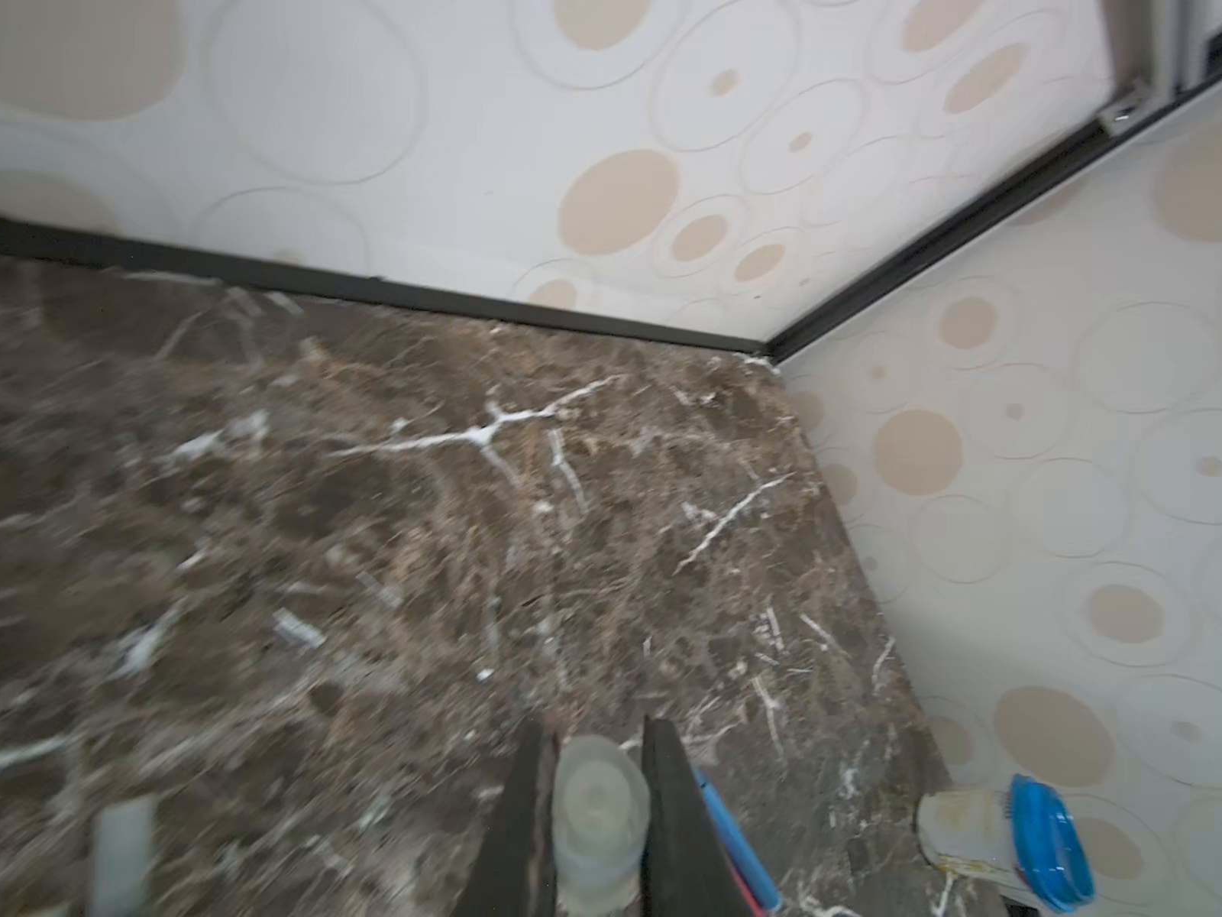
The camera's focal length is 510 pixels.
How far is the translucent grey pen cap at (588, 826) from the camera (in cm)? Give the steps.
True size ≈ 1.3 cm
Edges: (553, 825), (647, 828)
Size in the image = √((647 − 553)² + (828 − 825)²) = 94 px
Distance from the camera = focal length × true size / size in the image = 510 × 1.3 / 94 = 7.1 cm
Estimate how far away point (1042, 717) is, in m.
0.60
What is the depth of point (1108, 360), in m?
0.54
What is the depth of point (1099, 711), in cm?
56.1
